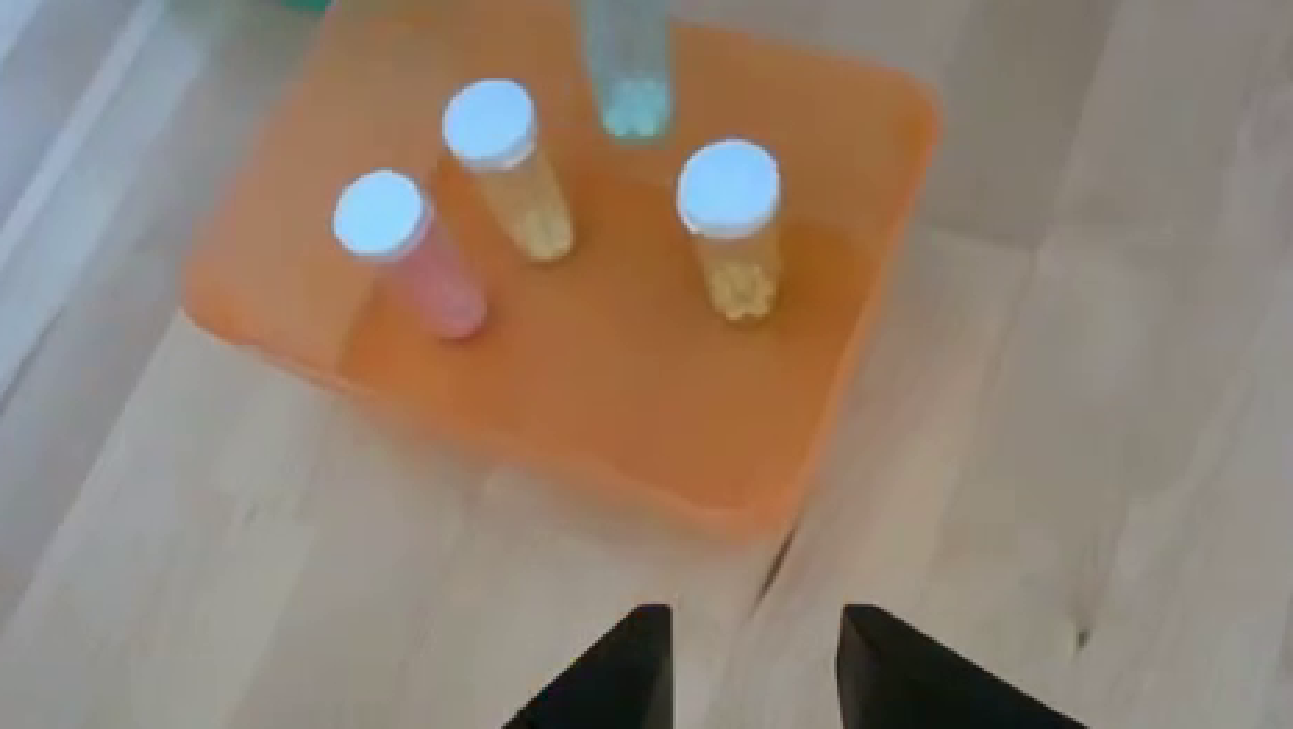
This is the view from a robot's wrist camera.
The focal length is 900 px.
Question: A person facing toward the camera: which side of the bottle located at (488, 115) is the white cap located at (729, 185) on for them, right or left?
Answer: left

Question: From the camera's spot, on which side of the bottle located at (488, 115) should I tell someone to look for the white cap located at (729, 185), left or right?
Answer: right

